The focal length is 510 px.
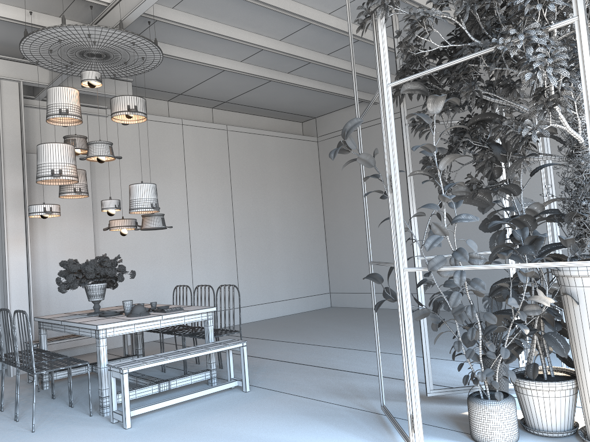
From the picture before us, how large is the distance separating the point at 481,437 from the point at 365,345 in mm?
3521

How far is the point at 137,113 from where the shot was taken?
543cm

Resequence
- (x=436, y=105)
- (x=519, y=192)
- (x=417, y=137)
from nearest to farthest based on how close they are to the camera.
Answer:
(x=436, y=105), (x=519, y=192), (x=417, y=137)

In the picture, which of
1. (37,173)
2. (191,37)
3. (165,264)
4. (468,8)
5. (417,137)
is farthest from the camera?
(417,137)

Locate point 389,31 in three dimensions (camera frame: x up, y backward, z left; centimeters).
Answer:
(271, -730, -135)

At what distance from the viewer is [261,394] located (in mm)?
4733

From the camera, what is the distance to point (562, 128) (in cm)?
294

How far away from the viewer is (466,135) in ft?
11.9

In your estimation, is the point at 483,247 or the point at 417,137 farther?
the point at 417,137

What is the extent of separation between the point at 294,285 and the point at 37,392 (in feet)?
19.7

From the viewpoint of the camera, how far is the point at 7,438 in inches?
159

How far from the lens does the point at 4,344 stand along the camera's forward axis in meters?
6.88

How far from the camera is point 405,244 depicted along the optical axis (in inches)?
119

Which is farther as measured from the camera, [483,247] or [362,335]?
[483,247]

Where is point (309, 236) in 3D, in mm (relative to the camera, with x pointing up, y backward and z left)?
(-348, -11232, -323)

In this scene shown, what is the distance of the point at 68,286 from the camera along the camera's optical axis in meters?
5.23

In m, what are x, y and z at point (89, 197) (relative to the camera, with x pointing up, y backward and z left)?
(0.36, -7.84, 3.16)

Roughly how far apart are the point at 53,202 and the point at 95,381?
2.96 m

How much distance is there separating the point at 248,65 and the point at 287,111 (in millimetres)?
3020

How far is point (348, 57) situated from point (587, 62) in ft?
20.4

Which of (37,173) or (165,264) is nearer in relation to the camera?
(37,173)

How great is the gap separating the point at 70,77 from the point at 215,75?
227 cm

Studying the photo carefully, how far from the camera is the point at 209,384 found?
5212mm
